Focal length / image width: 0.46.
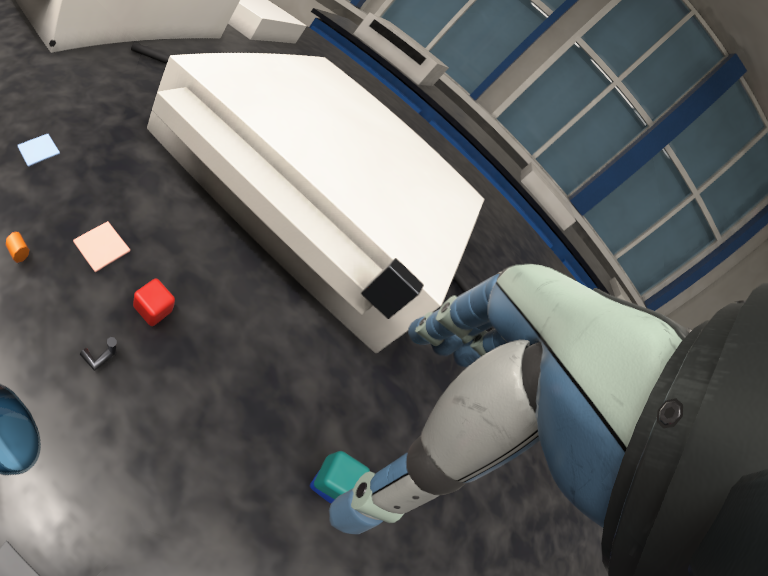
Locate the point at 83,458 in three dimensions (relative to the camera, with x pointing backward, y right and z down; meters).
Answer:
(-0.199, -0.252, 0.143)

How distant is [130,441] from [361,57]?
8.831ft

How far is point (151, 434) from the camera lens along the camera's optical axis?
0.253 metres

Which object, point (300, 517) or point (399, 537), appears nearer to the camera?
point (300, 517)

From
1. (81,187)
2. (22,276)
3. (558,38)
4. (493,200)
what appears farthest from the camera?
(558,38)

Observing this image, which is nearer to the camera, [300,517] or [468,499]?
[300,517]

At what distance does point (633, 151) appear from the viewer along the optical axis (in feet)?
8.212

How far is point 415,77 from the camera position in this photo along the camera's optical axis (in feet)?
7.221

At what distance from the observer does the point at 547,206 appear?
2.376 metres

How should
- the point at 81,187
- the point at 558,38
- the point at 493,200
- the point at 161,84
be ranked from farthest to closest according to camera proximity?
the point at 558,38
the point at 493,200
the point at 161,84
the point at 81,187

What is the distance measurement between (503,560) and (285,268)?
1.723ft

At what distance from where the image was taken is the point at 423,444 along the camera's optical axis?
85 millimetres

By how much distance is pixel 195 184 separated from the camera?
17.44 inches

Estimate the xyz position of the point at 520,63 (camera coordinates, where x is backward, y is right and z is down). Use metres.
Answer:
(-2.757, 1.299, -2.136)

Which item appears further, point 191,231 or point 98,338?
point 191,231

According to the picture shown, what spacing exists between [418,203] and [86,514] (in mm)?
550

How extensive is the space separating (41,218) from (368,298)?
0.393 meters

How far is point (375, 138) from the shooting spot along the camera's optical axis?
572 mm

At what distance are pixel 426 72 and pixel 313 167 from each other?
2246 mm

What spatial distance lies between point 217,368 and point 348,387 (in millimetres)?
161

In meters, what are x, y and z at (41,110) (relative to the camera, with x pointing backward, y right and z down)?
(-0.308, -0.514, -0.266)

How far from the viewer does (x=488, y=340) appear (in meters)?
0.167

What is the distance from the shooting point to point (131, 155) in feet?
1.284
